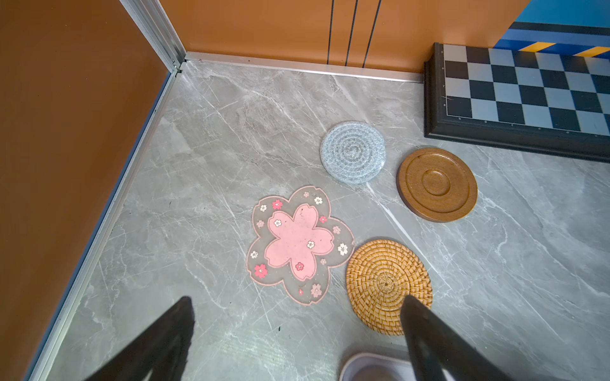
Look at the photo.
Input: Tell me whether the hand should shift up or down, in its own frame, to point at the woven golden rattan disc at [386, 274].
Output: In the end effector's frame, pointing straight at the woven golden rattan disc at [386, 274] requires the gripper to move down.
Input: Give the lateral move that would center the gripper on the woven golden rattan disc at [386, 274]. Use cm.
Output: Probably 12.1cm to the right.
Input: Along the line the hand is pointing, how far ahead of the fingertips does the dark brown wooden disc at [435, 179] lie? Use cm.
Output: Roughly 23.1cm.
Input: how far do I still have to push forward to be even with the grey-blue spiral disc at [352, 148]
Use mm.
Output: Approximately 275mm.
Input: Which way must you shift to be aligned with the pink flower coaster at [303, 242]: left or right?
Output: Right.
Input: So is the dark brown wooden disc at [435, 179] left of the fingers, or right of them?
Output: It's right for the dark brown wooden disc at [435, 179].
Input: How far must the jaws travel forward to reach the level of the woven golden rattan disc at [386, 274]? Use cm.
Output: 14.2cm along the approach axis.
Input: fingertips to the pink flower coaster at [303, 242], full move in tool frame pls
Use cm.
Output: The hand-frame displacement from the fingertips to the pink flower coaster at [303, 242] is 1.2cm to the right, 11.7cm down and 18.0cm forward.
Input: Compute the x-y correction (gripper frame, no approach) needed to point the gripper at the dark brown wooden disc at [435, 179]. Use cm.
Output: In the gripper's frame, pointing the fingers straight at the dark brown wooden disc at [435, 179] calls for a shift of 21.4cm to the right and 4.8cm down.
